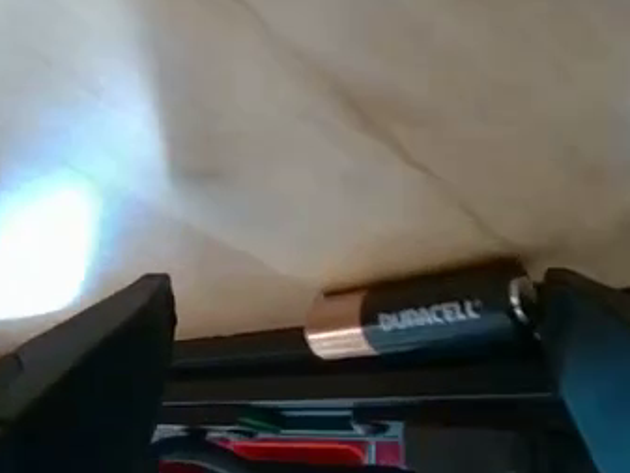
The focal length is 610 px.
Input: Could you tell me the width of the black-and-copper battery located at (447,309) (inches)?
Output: 0.6 inches.
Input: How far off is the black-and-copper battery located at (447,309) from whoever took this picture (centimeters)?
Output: 11.7 centimeters.
